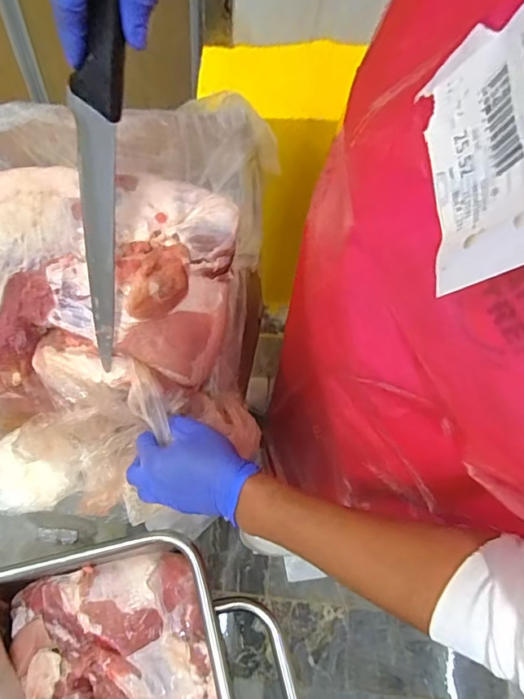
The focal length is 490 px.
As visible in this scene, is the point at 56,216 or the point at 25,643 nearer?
the point at 56,216

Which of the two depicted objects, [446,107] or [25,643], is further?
[25,643]

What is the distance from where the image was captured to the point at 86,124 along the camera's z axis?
1.231ft

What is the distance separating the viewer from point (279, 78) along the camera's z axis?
1010 mm

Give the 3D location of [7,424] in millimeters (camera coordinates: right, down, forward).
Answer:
(-334, 100, 599)

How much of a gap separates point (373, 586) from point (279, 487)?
0.104 m

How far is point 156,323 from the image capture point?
0.492 metres

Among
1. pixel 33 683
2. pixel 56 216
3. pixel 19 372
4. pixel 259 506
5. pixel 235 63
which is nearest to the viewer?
pixel 259 506

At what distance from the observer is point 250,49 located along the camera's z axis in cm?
101.9

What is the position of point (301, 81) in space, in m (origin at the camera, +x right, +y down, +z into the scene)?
(0.058, -0.458, 1.008)

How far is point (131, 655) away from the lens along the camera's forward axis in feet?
2.073

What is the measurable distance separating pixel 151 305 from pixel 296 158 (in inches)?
27.31

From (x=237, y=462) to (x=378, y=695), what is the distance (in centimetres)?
105.9

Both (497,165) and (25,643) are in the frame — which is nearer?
(497,165)

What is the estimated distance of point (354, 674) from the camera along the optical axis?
1.132m

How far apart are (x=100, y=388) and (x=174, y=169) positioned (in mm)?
439

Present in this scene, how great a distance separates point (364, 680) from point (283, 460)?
68.0 cm

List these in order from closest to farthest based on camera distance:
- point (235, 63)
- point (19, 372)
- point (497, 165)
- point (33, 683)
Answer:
1. point (497, 165)
2. point (19, 372)
3. point (33, 683)
4. point (235, 63)

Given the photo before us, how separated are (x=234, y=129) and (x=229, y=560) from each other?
99.7 cm

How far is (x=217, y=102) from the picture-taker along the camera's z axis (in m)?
0.844

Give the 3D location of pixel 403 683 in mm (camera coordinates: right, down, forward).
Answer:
(351, 830, 1136)

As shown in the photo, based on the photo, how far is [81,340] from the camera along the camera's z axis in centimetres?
47.8

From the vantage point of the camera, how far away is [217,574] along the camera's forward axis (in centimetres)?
121.9
